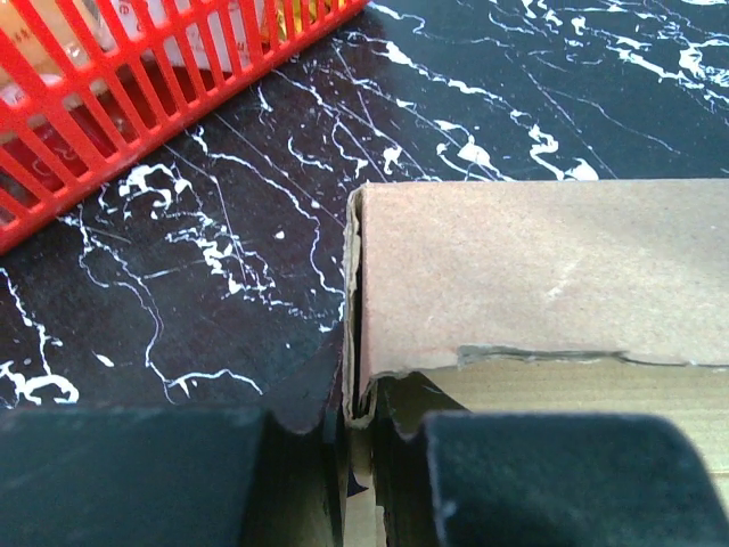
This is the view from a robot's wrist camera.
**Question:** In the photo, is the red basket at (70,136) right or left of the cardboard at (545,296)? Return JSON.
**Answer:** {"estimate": "left"}

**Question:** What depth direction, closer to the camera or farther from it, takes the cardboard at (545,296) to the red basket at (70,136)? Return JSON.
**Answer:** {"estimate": "farther"}

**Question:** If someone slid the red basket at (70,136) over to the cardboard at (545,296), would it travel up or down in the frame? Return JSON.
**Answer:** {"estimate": "down"}

